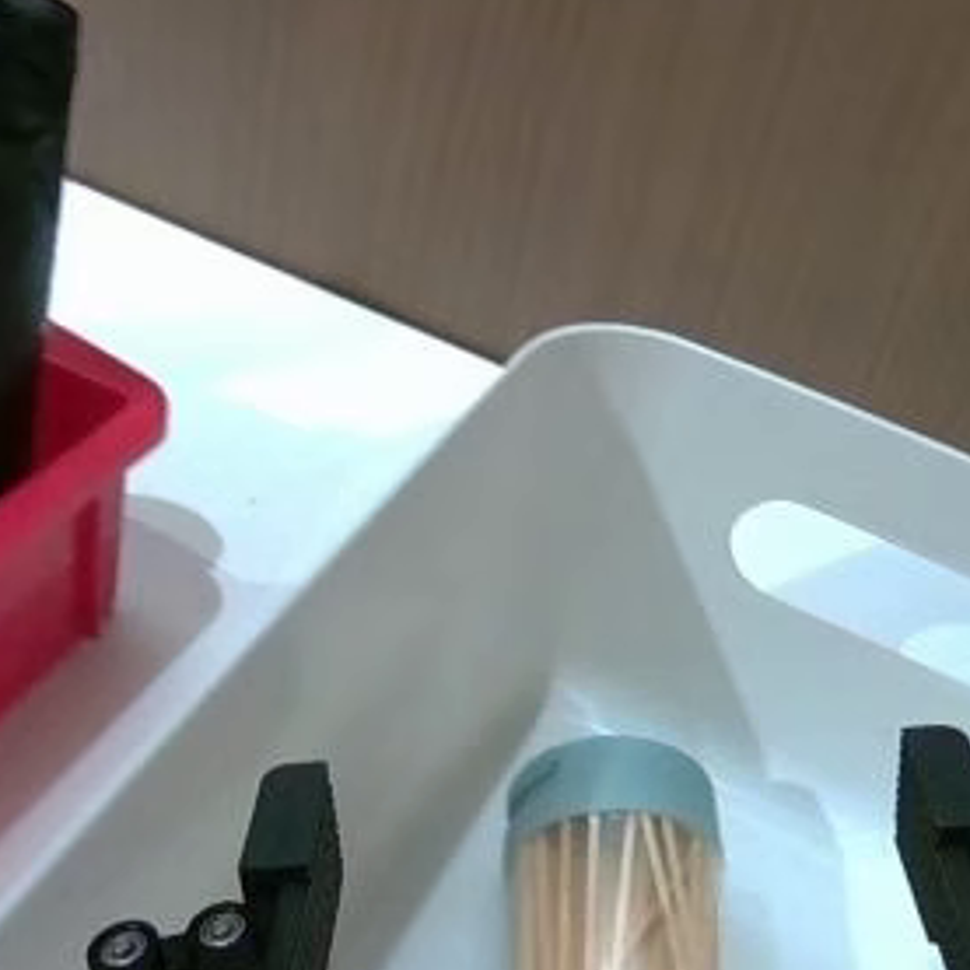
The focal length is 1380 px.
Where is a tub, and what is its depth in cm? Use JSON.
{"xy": [600, 933], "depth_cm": 28.1}
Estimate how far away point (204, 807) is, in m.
0.221
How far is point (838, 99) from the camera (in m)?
0.416
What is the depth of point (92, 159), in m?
0.536
